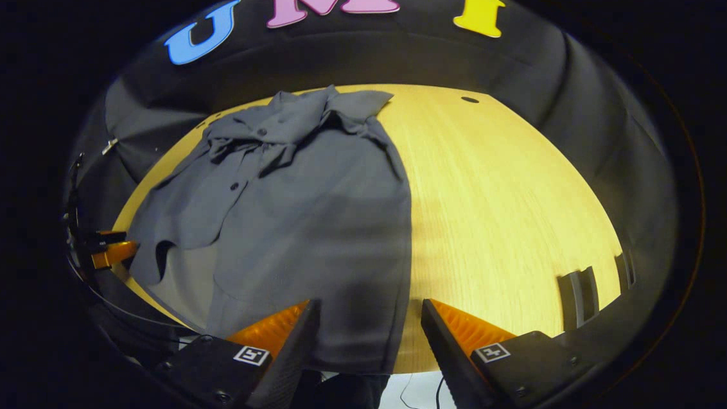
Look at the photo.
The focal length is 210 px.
How far is the spot at pixel column 271, row 309 from where the picture was taken?
Answer: Judging by eye, the spot at pixel column 271, row 309 is 14.0 cm from the camera.
Using depth, how far is the spot at pixel column 496, row 97 from the spot at pixel column 335, row 282?
Answer: The 3D distance between the spot at pixel column 496, row 97 and the spot at pixel column 335, row 282 comes to 83.9 cm.
Pick the farther one: the spot at pixel column 408, row 334 or the spot at pixel column 259, row 149.
Answer: Ranking the spot at pixel column 408, row 334 and the spot at pixel column 259, row 149 by depth, the farther comes out as the spot at pixel column 259, row 149.
